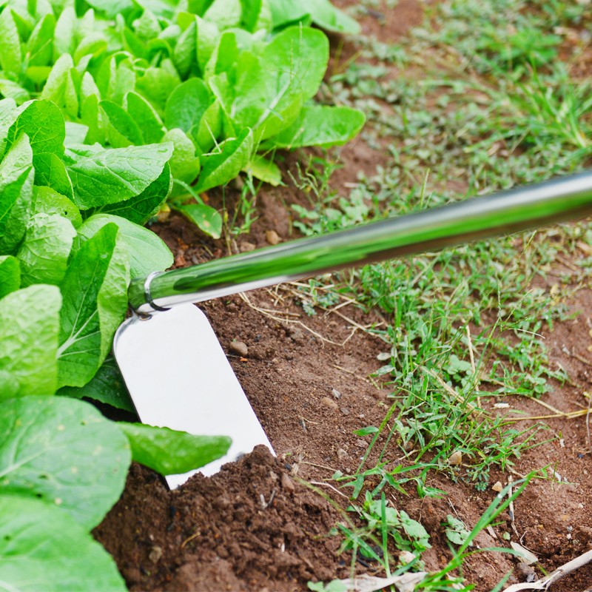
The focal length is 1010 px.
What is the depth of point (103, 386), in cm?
86.8
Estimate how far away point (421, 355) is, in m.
1.00
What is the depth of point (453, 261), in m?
1.16
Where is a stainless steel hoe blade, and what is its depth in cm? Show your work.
Pixel: (186, 381)
Edges: (134, 314), (243, 453)
Size in the image = sqrt((243 - 134)**2 + (453 - 314)**2) = 177 px
Real size ~ 15.5 cm
Depth = focal length * real size / size in the image = 1010 * 15.5 / 177 = 88.4 cm
